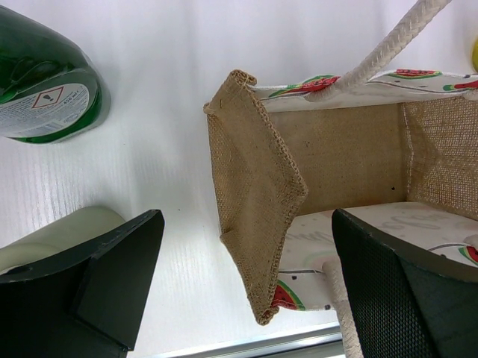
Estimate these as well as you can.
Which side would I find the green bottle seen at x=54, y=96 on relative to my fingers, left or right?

Hmm, left.

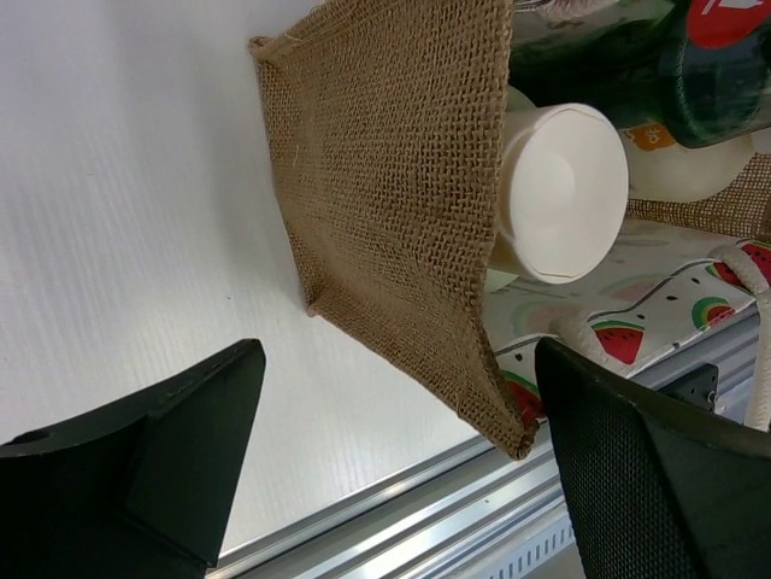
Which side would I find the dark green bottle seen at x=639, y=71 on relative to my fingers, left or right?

Hmm, right.

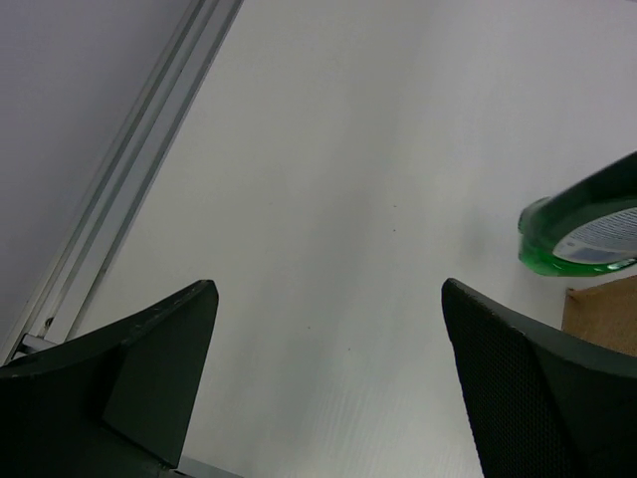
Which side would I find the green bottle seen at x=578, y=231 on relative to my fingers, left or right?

Hmm, right.

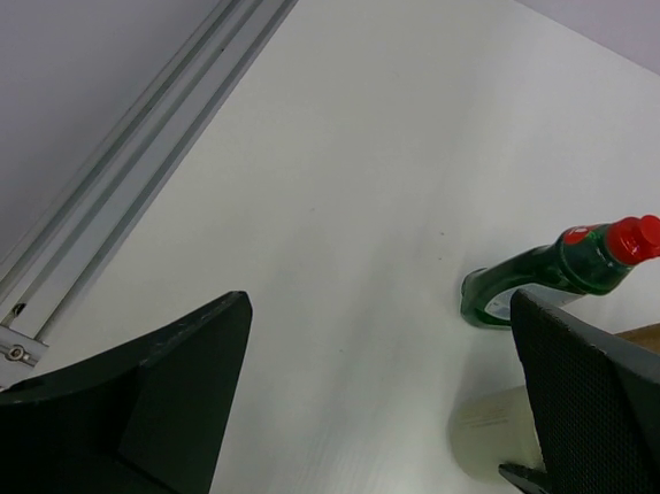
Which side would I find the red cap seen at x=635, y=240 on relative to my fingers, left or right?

Hmm, right.

